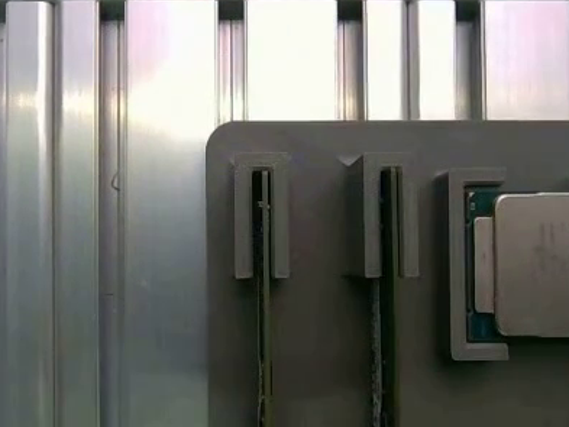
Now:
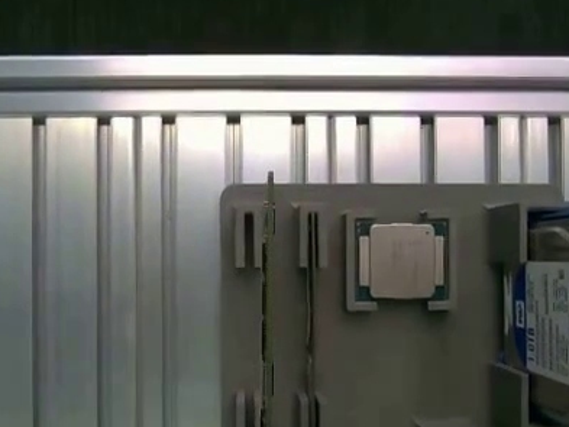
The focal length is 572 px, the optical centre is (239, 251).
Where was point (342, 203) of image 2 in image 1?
[436, 155]
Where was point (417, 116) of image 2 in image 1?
[568, 0]
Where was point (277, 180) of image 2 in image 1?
[313, 115]
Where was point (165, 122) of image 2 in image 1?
[106, 11]
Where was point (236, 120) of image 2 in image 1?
[237, 8]
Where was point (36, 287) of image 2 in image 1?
out of view
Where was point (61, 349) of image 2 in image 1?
out of view
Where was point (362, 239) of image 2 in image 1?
[480, 223]
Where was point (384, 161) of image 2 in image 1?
[506, 81]
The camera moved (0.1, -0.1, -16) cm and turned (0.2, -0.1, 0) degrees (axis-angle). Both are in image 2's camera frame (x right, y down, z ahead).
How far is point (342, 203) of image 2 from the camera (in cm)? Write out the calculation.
Match in image 1: (436, 155)
Lens distortion: small
Without the rotation = (436, 155) rotated by (-0.2, 0.1, 0) degrees = (437, 157)
Parallax in x = 437 - 342 = 95 px
Pixels from centre = 437 - 239 = 198 px
Depth = (focal length * move right - pixels from centre * move ahead) / parallax = (572 * 0.1 - 198 * (-16)) / 95 = (57.2 - (-3168)) / 95 = 3225.2 / 95 = 33.9 cm
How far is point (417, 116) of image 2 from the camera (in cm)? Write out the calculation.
Match in image 1: (568, 0)
Lens distortion: small
Without the rotation = (568, 0) rotated by (-0.2, 0.1, 0) degrees = (569, 2)
Parallax in x = 569 - 417 = 152 px
Pixels from centre = 569 - 239 = 330 px
Depth = (focal length * move right - pixels from centre * move ahead) / parallax = (572 * 0.1 - 330 * (-16)) / 152 = (57.2 - (-5280)) / 152 = 5337.2 / 152 = 35.1 cm
